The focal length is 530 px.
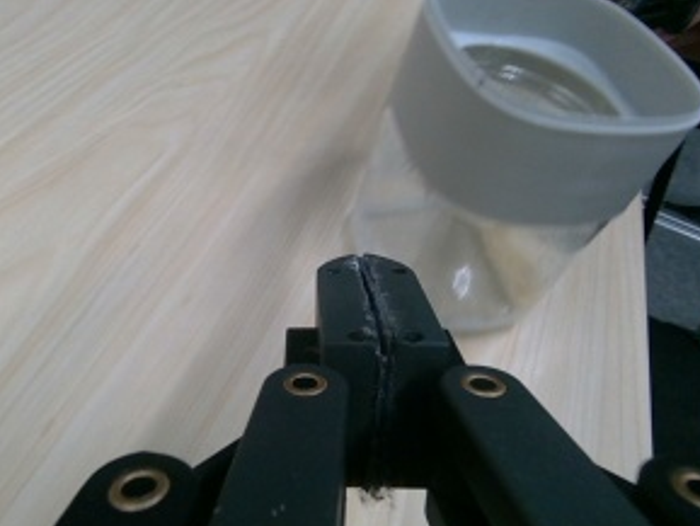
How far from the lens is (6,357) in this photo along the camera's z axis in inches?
6.52

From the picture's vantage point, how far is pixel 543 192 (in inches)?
5.65

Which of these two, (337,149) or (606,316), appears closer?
(606,316)

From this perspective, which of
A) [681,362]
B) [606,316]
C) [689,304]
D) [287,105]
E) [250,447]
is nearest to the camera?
[250,447]

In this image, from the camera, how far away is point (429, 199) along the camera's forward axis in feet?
0.54

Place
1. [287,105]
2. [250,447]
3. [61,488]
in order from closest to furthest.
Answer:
1. [250,447]
2. [61,488]
3. [287,105]

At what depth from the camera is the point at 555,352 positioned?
0.22m

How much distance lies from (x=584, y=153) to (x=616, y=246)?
151mm

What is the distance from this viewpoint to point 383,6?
14.76 inches

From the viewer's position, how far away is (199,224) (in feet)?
0.72

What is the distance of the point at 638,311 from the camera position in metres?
0.24

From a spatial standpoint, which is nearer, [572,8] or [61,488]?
[61,488]

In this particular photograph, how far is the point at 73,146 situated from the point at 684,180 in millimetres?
1668

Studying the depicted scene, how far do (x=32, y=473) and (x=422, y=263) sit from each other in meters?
0.14

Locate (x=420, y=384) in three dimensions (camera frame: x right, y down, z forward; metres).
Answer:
(0.011, 0.019, 0.082)

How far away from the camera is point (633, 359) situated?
0.732 feet

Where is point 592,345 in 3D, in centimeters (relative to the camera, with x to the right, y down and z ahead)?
(10.0, 3.4, 22.3)

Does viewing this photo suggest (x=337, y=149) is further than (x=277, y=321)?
Yes

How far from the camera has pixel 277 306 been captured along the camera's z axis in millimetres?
201

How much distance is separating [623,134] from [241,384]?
0.442 ft

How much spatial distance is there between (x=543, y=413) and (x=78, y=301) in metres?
0.17

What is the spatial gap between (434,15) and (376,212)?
76 millimetres

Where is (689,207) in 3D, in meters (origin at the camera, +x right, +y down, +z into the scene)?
(0.854, -0.141, 1.382)
